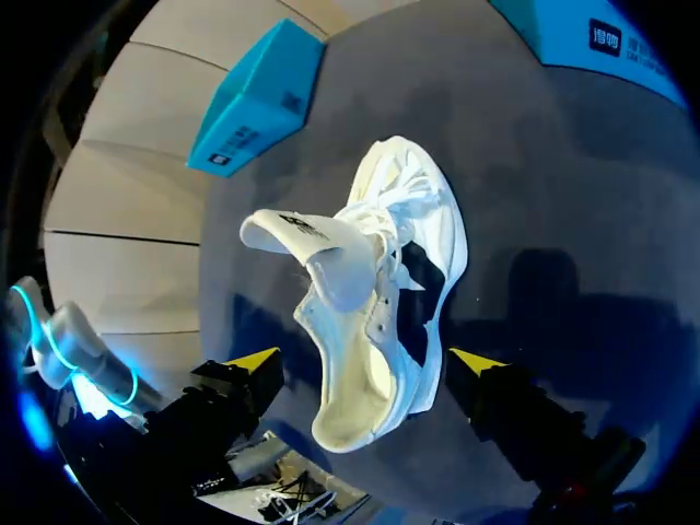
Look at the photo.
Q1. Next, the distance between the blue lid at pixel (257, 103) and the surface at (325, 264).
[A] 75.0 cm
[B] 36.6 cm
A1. [B]

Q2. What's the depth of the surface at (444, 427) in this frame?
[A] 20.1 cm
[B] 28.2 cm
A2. [A]

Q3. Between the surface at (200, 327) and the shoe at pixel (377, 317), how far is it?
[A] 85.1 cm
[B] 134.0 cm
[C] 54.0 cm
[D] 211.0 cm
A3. [A]

